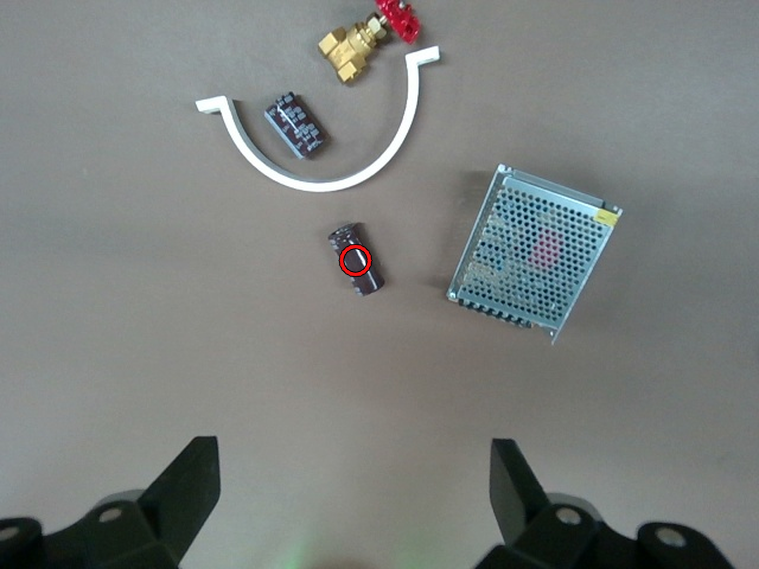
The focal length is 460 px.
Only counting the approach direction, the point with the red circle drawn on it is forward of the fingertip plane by 9.9 inches.
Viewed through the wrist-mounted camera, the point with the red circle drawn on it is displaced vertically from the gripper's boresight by 2.6 inches up.
